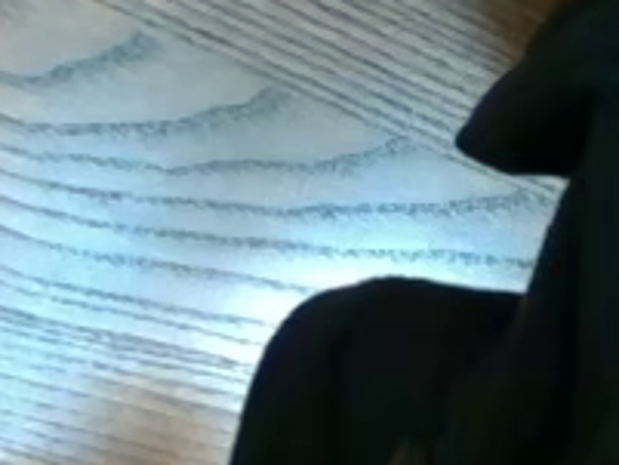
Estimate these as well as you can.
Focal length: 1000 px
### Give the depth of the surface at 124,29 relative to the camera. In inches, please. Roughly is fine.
9 inches.

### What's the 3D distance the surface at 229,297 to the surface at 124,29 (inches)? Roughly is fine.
3 inches.

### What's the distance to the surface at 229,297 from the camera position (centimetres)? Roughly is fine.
25 centimetres.

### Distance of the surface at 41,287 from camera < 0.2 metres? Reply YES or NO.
NO.

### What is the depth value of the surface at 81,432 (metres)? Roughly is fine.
0.27 metres.

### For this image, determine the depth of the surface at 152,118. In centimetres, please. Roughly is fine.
23 centimetres.

